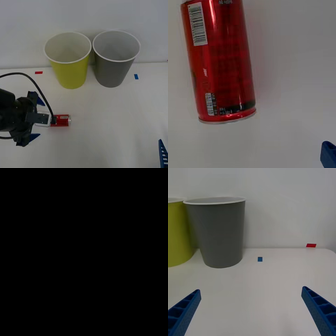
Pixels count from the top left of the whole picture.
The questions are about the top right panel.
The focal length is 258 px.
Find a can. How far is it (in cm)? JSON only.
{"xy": [218, 57], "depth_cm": 20.0}
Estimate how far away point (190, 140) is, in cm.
27.7
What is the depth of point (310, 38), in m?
0.221
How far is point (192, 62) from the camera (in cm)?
21.1
